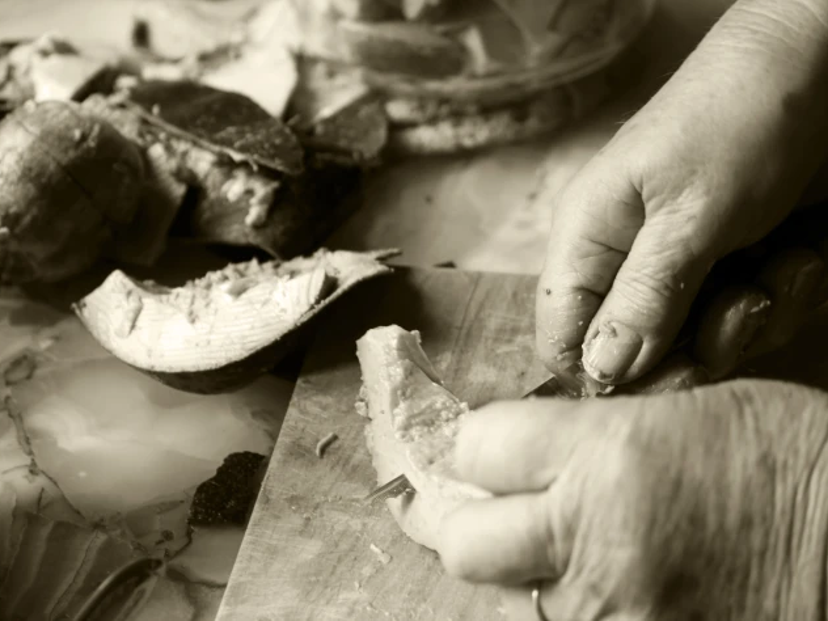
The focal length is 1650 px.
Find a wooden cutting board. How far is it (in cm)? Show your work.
Location: (328, 489)
Opposite edges: (223, 620), (532, 279)
Size in pixels = √((532 - 223)² + (620 - 279)²) = 460 px
Actual size ≈ 14.6 cm
Depth = focal length · actual size / size in pixels = 1650 · 14.6 / 460 = 52.4 cm
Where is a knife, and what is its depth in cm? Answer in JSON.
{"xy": [746, 263], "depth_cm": 52.8}
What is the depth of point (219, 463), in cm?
54.6
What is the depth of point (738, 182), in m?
0.502
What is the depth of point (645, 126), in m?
0.515
